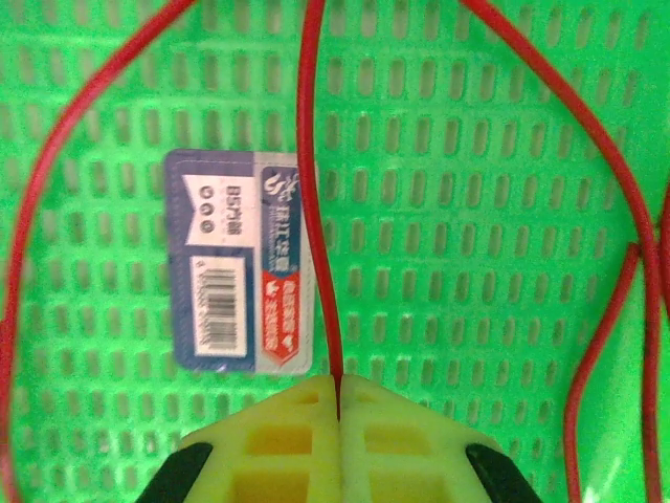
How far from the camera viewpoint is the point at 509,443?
11.6 cm

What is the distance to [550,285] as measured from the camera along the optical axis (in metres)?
0.105

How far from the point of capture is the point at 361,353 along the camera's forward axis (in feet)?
0.351

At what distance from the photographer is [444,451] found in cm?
6.3

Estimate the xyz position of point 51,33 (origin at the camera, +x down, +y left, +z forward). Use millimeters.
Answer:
(-47, 61, 88)

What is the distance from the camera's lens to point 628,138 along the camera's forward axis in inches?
3.77

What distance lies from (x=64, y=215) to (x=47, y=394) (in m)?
0.051

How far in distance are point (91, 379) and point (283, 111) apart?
87mm

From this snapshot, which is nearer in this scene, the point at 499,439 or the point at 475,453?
the point at 475,453

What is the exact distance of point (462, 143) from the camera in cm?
9.3

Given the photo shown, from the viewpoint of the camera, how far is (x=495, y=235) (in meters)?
0.099

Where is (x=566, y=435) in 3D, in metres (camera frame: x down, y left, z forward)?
(0.052, -0.066, 0.114)

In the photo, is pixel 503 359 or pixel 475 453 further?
pixel 503 359

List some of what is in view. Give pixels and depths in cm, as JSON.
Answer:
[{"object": "small blue barcode label", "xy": [225, 272], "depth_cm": 9.7}]

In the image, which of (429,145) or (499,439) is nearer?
(429,145)

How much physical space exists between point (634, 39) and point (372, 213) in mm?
69

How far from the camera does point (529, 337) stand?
0.353ft

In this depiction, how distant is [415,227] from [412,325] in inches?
1.00
